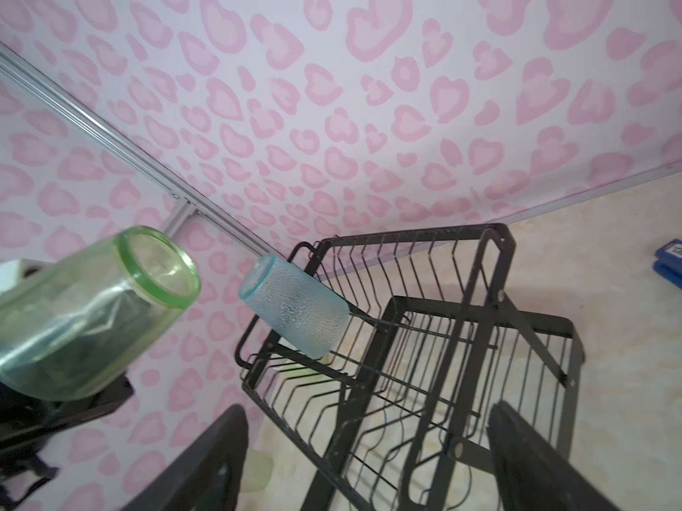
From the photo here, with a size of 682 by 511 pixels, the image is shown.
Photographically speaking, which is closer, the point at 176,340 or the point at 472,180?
the point at 472,180

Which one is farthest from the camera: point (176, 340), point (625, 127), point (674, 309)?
point (176, 340)

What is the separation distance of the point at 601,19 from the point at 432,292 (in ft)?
1.37

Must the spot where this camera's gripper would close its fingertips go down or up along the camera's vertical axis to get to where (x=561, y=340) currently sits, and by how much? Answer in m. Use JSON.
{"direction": "down", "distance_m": 0.051}

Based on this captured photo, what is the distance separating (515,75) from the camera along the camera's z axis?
0.37m

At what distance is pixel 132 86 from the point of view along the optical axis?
586 mm

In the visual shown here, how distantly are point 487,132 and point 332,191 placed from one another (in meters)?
0.32

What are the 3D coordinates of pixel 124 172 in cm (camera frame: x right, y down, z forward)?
(-49.3, -17.8, 70.3)

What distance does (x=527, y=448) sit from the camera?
0.220 feet

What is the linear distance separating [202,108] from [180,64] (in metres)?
0.07

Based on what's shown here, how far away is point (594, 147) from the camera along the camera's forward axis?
15.55 inches

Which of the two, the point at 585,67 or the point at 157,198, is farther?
the point at 157,198

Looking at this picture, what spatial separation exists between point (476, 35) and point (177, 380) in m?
0.83

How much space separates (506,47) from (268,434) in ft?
2.62

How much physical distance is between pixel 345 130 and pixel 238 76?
0.20 meters

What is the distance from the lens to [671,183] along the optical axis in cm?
34.8

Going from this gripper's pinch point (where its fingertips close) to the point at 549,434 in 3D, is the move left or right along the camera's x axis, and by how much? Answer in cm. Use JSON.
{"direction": "right", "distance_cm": 23.0}

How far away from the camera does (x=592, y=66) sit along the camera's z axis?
0.33m

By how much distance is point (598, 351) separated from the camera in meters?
0.31

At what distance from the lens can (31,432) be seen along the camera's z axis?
0.729 feet

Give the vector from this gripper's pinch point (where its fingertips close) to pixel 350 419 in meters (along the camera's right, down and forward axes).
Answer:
(0.009, 0.192, 0.358)

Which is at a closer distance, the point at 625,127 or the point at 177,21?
the point at 625,127

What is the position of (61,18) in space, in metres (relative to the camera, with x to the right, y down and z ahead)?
(-0.464, -0.372, 0.524)

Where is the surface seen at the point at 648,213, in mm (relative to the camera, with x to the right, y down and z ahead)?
(414, -53, 350)

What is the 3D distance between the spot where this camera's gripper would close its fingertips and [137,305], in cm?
16.2

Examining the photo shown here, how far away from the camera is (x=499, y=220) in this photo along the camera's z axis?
0.54 meters

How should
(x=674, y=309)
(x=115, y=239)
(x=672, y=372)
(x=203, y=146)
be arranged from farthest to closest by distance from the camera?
(x=203, y=146)
(x=674, y=309)
(x=672, y=372)
(x=115, y=239)
